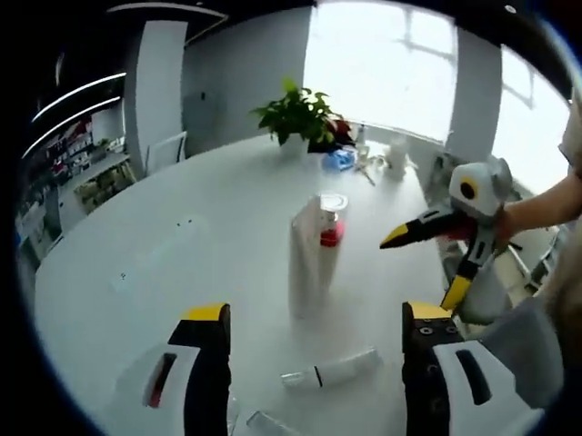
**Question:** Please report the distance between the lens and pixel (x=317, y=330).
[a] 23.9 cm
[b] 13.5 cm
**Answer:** a

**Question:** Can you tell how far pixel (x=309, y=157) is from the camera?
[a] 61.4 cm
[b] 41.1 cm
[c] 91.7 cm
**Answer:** c

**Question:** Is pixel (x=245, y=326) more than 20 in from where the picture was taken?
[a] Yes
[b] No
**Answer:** b

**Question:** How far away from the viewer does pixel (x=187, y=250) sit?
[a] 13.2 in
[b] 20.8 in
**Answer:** a

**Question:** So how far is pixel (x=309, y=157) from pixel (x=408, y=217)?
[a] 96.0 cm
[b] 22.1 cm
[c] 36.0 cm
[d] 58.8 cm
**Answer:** d

